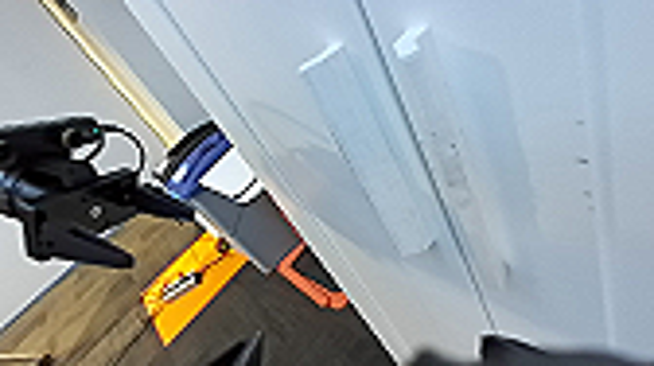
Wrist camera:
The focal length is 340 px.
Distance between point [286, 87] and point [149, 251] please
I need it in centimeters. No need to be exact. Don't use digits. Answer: Two hundred fifty-one centimetres.
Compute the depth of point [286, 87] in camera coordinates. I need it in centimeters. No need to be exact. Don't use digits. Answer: Thirty-three centimetres.
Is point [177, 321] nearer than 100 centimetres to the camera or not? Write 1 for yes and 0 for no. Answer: 0
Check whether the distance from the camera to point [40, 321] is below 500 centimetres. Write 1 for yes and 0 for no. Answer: 1
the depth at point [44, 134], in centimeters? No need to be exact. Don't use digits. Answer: Thirty-one centimetres.
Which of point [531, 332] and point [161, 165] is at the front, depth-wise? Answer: Point [531, 332].
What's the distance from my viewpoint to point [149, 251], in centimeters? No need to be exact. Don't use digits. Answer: Two hundred forty-six centimetres.
